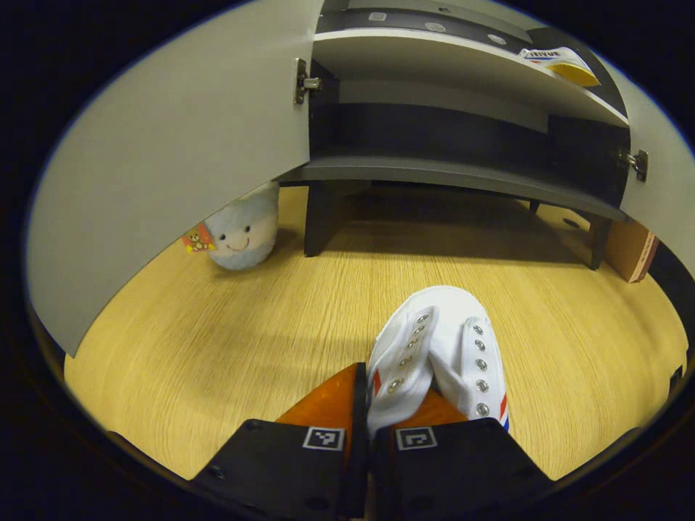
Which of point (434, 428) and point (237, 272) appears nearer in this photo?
point (434, 428)

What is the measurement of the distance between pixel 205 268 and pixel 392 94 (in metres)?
0.490

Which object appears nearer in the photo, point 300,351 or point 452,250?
point 300,351

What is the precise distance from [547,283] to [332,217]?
33.8cm

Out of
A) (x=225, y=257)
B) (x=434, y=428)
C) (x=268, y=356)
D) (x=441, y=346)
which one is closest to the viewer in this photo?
(x=434, y=428)

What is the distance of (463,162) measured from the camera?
0.253 m

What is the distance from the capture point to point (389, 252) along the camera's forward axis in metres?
0.320

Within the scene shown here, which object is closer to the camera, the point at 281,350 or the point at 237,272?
the point at 281,350

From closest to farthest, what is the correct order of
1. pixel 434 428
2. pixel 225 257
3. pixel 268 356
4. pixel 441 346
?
pixel 434 428, pixel 441 346, pixel 268 356, pixel 225 257

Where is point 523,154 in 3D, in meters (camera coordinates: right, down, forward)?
(0.384, -0.277, 0.355)

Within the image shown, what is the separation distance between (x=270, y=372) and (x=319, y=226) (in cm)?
21.3

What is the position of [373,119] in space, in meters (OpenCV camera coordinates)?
(0.044, -0.321, 0.380)

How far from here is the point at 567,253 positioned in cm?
28.0

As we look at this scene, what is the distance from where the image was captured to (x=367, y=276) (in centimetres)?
28.2

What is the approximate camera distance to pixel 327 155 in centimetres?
27.6

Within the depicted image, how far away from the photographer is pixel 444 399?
8.2cm

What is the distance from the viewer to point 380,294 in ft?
0.830

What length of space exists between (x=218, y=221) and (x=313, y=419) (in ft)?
0.829

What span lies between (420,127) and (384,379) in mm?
483

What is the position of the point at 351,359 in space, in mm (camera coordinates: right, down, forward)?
(2, 99, 187)

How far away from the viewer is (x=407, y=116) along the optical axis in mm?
365

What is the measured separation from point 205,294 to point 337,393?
0.255 metres

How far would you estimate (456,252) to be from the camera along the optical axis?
1.012 feet
